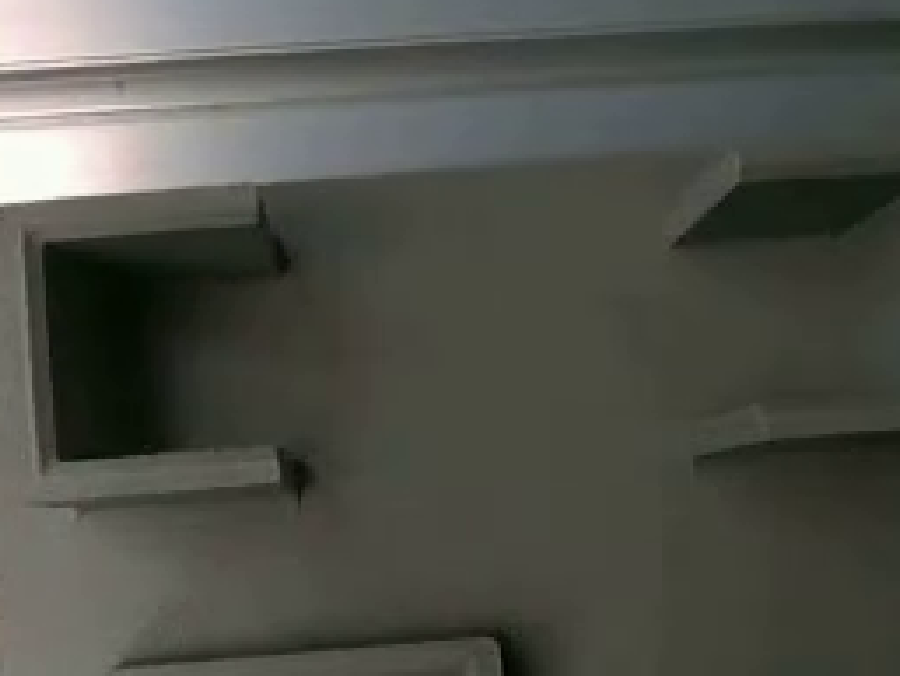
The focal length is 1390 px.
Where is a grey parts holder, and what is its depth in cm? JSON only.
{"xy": [884, 239], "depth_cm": 19.7}
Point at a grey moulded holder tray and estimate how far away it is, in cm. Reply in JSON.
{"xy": [113, 274], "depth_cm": 19.6}
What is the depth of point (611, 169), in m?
0.214
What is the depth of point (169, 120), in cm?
22.1
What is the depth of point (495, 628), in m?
0.210
